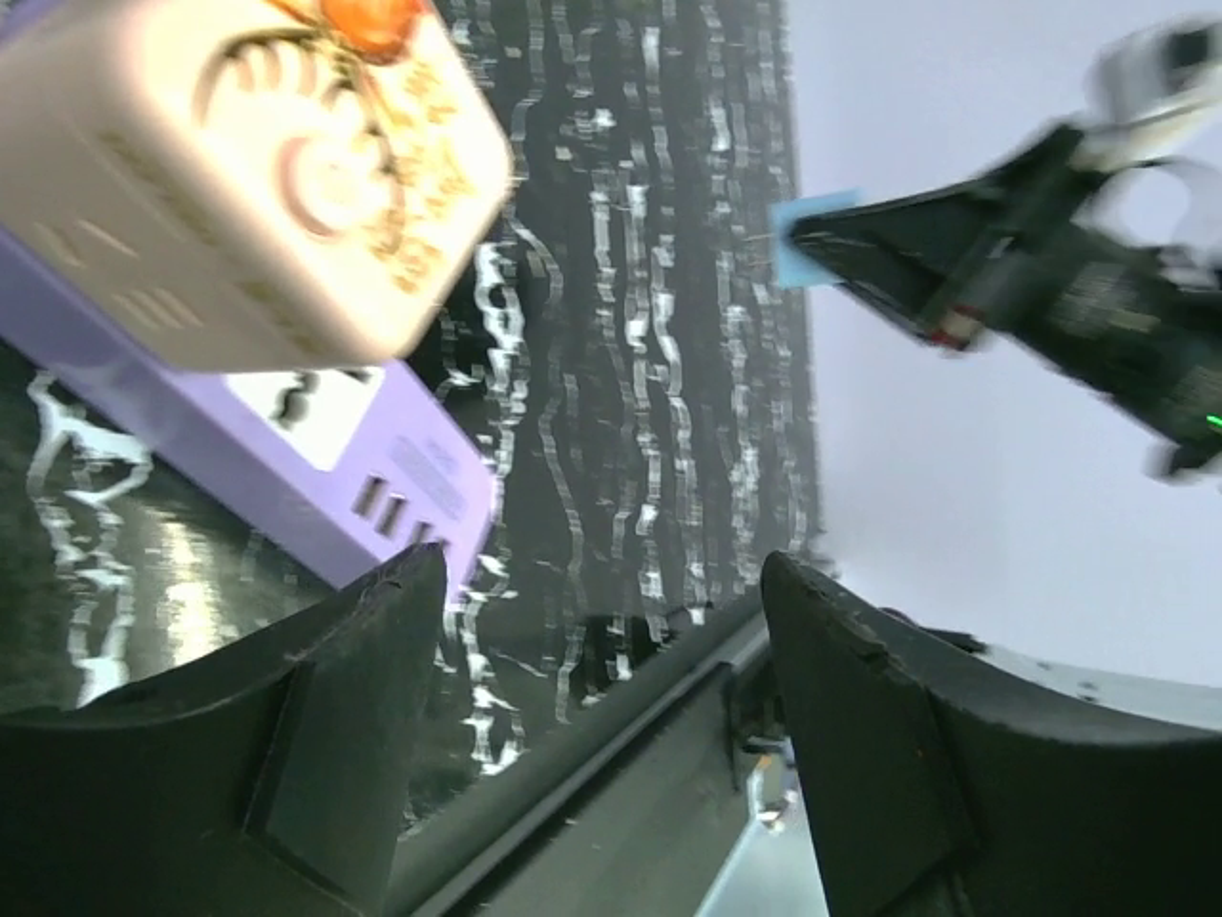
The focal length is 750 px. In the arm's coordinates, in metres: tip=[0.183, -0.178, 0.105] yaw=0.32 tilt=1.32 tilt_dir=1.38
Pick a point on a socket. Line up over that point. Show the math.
Socket: at (346, 463)
Spot straight below the gripper: (262, 560)
Offset right in the picture ~ -0.002 m
Offset up in the picture ~ 0.024 m
Picture right, in the arm's axes = (cos(yaw), sin(yaw)) = (cos(0.32), sin(0.32)) = (0.949, 0.315)
Picture up, in the arm's axes = (-sin(yaw), cos(yaw)) = (-0.315, 0.949)
Move = offset right * picture right + offset up * picture up = -0.002 * (0.949, 0.315) + 0.024 * (-0.315, 0.949) = (-0.009, 0.022) m
Target = tip + move = (0.183, -0.178) + (-0.009, 0.022) = (0.174, -0.156) m
Length of the move = sqrt((-0.009)**2 + 0.022**2) = 0.024 m
Lined up to begin with (within 0.02 m)? 0.024 >= 0.02, so no
